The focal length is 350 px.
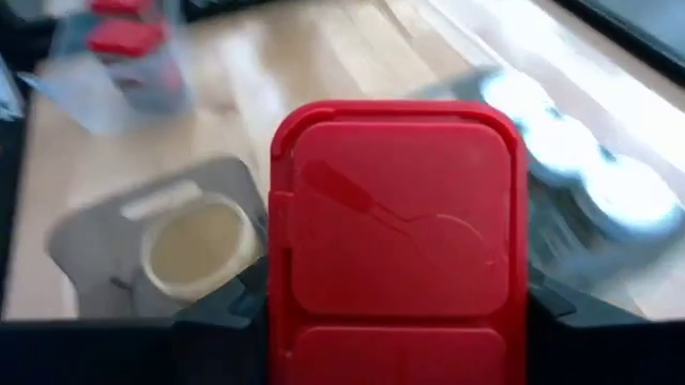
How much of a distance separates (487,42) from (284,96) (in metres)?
0.279

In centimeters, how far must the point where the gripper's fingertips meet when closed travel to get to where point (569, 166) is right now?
16.5

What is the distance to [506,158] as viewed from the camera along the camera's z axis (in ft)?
0.203

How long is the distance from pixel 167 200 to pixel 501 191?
248 mm

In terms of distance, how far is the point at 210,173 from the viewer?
263mm

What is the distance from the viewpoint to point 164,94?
38.3 centimetres

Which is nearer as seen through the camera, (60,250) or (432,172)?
(432,172)

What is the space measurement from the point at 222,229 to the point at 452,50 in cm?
39.4

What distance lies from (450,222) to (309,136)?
0.029 metres

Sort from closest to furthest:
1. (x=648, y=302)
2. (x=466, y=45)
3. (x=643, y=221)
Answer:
1. (x=643, y=221)
2. (x=648, y=302)
3. (x=466, y=45)

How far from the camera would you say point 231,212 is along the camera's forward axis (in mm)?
194

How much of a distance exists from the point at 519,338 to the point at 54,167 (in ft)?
1.531

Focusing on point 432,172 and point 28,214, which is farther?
point 28,214

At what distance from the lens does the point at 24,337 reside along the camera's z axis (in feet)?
0.113

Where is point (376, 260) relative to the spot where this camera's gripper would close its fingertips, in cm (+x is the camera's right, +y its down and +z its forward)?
(-0.5, -0.7, -4.8)

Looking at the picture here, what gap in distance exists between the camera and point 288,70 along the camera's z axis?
1.468 ft

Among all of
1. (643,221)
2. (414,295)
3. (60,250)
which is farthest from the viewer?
(60,250)

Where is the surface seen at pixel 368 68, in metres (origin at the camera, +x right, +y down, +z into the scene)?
(0.034, -0.156, 0.440)

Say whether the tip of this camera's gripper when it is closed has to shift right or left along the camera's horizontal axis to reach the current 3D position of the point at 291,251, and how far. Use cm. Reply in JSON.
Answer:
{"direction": "left", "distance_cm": 1.9}

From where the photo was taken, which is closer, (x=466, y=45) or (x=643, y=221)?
(x=643, y=221)

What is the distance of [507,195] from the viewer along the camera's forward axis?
6.2 centimetres

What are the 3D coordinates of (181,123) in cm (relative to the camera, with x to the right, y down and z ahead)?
(-18.6, -8.0, 40.2)

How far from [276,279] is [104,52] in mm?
415

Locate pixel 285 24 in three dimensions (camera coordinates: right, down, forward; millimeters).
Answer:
(-83, -246, 506)

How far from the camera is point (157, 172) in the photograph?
0.364m

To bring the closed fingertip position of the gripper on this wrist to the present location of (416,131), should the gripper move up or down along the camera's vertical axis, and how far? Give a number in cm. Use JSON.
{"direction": "up", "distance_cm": 2.9}

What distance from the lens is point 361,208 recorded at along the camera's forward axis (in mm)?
61
